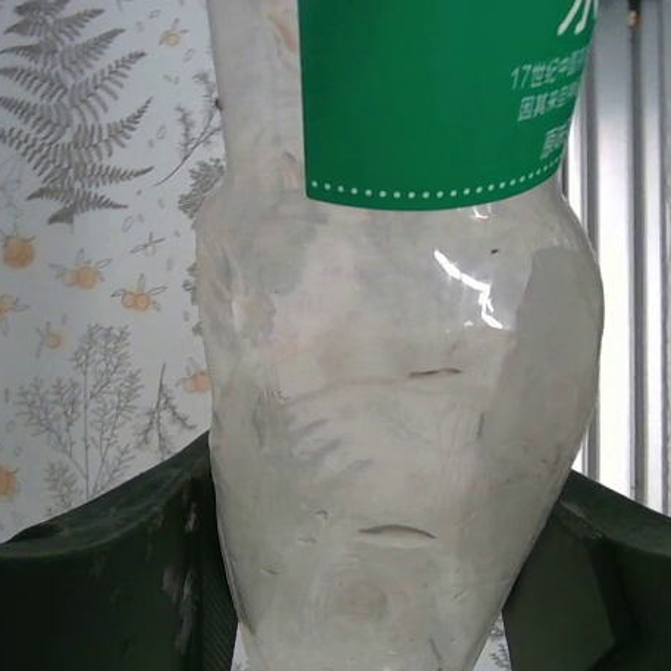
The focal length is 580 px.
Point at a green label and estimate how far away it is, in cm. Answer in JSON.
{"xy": [438, 102], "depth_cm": 5.0}
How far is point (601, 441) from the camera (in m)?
0.350
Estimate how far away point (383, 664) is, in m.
0.098
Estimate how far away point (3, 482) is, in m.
0.342
